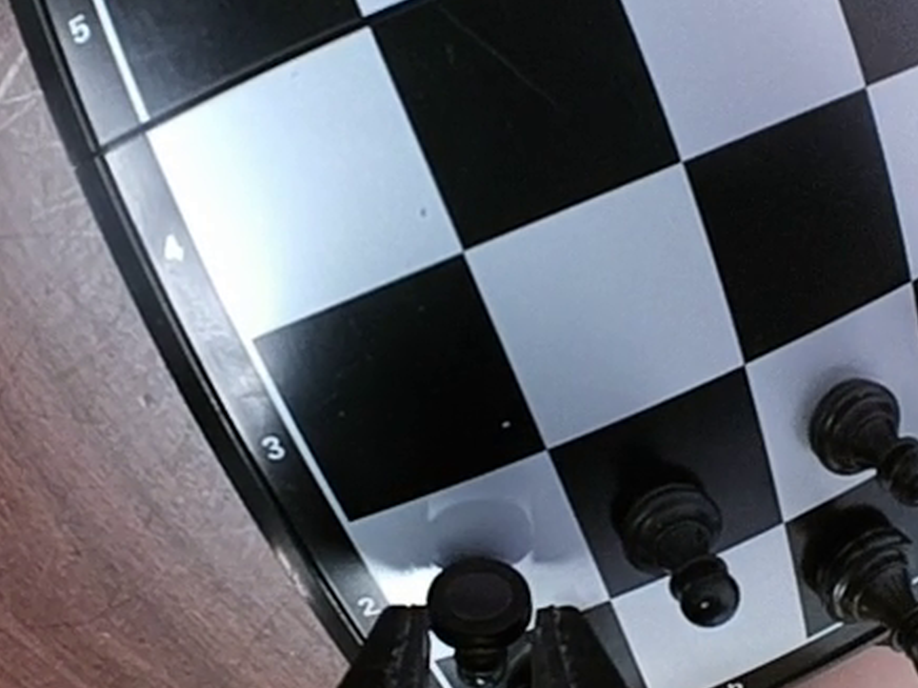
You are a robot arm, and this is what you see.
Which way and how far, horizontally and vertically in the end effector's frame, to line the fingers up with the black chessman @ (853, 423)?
5.6 centimetres to the right and 2.6 centimetres up
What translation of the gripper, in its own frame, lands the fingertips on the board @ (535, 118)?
0.7 centimetres to the right, 6.7 centimetres up and 2.7 centimetres forward
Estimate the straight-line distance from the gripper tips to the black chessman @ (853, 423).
6.4 centimetres
